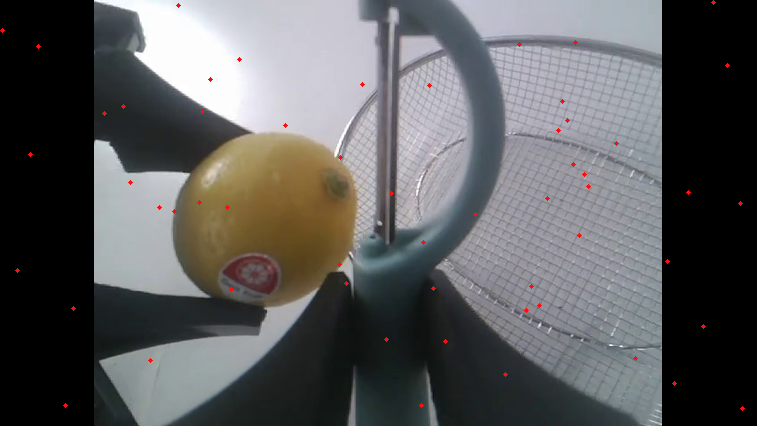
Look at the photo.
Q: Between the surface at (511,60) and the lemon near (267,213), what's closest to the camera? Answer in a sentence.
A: The closer one is the lemon near (267,213).
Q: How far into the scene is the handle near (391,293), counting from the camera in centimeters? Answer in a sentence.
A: That's 10.0 centimeters.
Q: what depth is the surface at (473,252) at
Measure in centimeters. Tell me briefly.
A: Roughly 32.8 centimeters.
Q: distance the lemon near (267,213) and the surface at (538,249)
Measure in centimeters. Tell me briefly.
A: Somewhere around 23.8 centimeters.
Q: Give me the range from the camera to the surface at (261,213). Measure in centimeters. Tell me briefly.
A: About 12.7 centimeters.
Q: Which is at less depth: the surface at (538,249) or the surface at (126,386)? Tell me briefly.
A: Looks like the surface at (538,249).
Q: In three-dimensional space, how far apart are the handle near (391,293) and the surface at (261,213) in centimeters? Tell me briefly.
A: Somewhere around 4.8 centimeters.
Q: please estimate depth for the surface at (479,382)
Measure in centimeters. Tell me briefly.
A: Approximately 6.6 centimeters.
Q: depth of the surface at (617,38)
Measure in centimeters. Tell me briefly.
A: About 33.9 centimeters.
